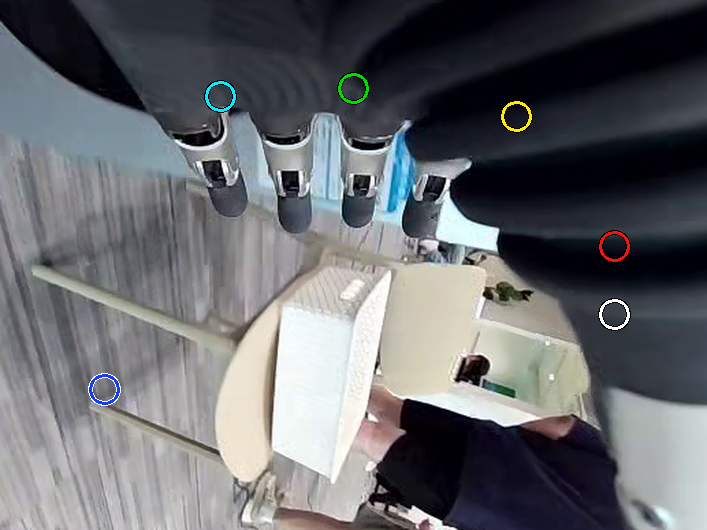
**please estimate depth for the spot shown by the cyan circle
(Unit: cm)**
10.2 cm

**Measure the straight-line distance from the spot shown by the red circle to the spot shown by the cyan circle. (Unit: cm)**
9.7 cm

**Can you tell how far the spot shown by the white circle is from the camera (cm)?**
9.7 cm

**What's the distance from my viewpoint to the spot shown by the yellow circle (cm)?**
6.3 cm

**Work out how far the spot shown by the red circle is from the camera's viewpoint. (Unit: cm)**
8.5 cm

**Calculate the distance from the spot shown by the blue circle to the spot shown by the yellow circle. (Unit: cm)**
115.2 cm

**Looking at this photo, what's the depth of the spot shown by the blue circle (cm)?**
99.6 cm

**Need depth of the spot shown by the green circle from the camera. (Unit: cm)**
8.8 cm

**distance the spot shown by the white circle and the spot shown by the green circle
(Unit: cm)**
8.0 cm

